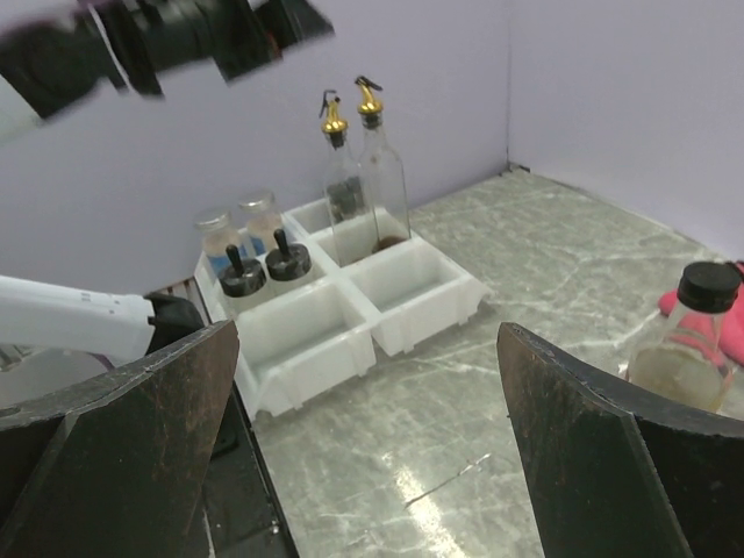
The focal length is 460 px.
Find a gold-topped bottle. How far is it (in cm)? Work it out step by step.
Pixel: (384, 183)
Endpoints: (359, 164), (400, 158)
Size in pixels = √((400 - 359)² + (164 - 158)²) = 41 px
True size ≈ 6.0 cm
Depth = focal length × true size / size in pixels = 460 × 6.0 / 41 = 67.3 cm
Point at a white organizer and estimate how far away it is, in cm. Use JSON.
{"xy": [303, 324], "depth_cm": 63.9}
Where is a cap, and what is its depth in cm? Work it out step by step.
Pixel: (709, 284)
Endpoints: (704, 312), (714, 263)
Size in pixels = √((714 - 704)² + (312 - 263)²) = 50 px
True size ≈ 3.3 cm
Depth = focal length × true size / size in pixels = 460 × 3.3 / 50 = 30.4 cm
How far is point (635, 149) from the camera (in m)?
0.765
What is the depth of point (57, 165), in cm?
65.3
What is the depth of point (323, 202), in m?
0.838
